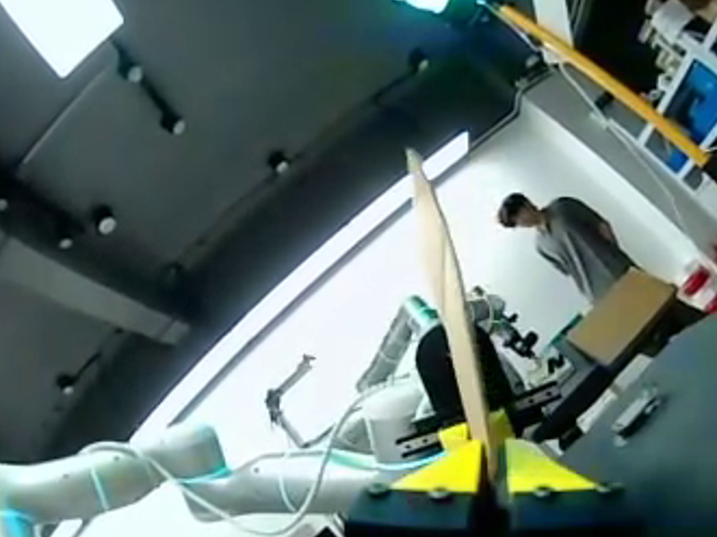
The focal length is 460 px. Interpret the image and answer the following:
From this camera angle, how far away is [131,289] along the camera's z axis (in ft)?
10.281

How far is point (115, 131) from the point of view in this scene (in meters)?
2.378

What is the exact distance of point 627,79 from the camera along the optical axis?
3.130m

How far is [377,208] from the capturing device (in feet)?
11.160

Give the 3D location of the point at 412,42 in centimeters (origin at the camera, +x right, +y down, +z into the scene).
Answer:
(34.5, -181.8, 332.9)

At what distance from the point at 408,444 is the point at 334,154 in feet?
11.999

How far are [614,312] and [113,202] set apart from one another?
2.980 meters

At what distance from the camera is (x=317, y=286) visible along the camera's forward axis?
3.679 m

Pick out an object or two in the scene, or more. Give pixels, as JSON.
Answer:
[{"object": "card", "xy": [445, 276]}]

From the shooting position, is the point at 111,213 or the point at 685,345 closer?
the point at 685,345

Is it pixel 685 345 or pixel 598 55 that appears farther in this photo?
pixel 598 55

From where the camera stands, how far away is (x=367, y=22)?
9.506 feet

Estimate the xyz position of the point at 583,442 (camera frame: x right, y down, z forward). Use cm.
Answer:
(36.1, 29.8, 65.0)

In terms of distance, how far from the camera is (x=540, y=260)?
3299 millimetres

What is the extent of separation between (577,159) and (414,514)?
396.1cm

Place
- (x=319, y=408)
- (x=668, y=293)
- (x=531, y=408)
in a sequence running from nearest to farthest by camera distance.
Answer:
(x=531, y=408), (x=668, y=293), (x=319, y=408)

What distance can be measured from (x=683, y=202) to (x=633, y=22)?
1558 mm

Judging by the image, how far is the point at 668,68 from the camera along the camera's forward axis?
2358 millimetres
